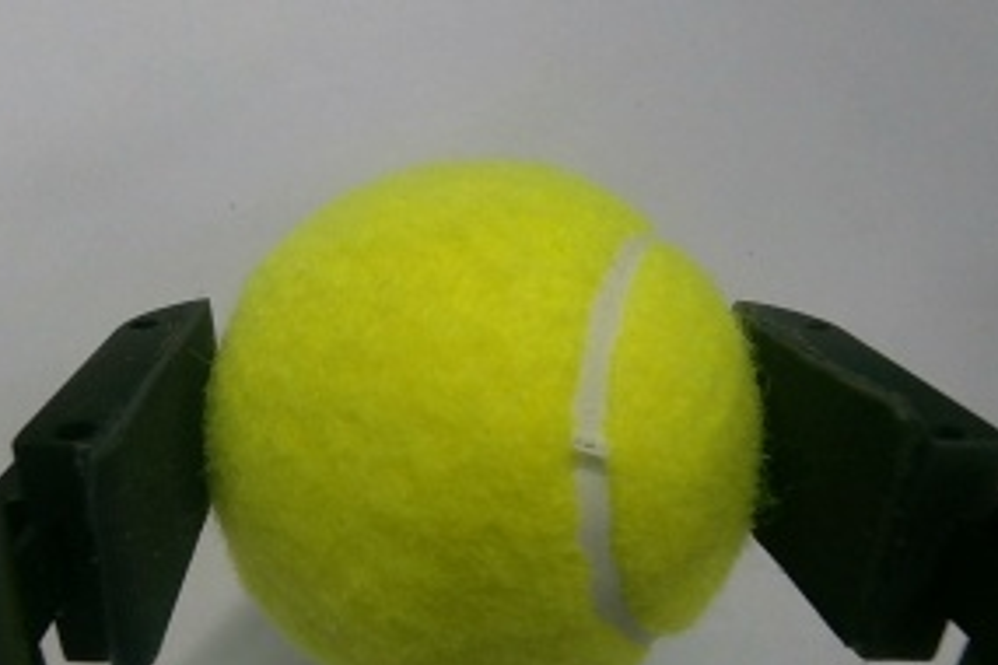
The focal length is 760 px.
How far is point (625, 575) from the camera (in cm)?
8.1
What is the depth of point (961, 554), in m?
0.08
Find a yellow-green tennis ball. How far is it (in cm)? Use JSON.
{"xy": [484, 400], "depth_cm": 7.7}
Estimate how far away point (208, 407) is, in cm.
9.9
